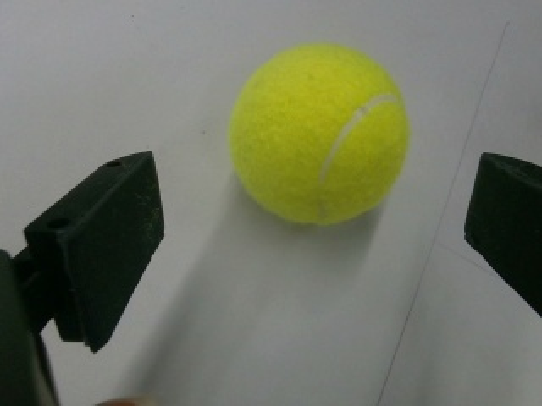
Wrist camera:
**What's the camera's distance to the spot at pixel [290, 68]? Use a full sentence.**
From the viewpoint of this photo, the spot at pixel [290, 68] is 4.5 inches away.

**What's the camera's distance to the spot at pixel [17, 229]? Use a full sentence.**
From the viewpoint of this photo, the spot at pixel [17, 229] is 5.6 inches away.

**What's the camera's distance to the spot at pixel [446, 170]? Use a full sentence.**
From the viewpoint of this photo, the spot at pixel [446, 170] is 7.3 inches away.

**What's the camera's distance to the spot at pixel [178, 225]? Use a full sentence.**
From the viewpoint of this photo, the spot at pixel [178, 225] is 6.0 inches away.

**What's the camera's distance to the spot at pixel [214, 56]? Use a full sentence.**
From the viewpoint of this photo, the spot at pixel [214, 56] is 7.6 inches away.

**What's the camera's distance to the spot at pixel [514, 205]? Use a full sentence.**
From the viewpoint of this photo, the spot at pixel [514, 205] is 3.1 inches away.

